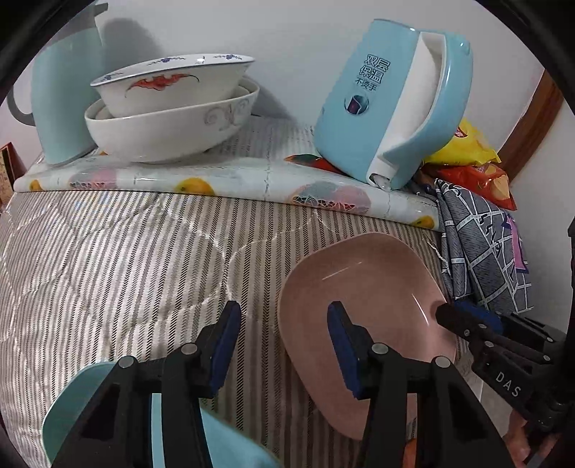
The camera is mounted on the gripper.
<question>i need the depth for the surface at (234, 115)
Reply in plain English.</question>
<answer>In this image, the depth of the surface at (234, 115) is roughly 16 cm.</answer>
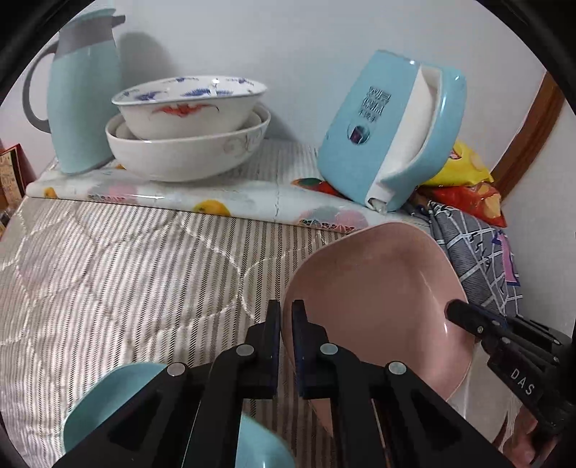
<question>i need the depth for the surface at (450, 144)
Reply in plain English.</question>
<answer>In this image, the depth of the surface at (450, 144) is roughly 13 cm.</answer>
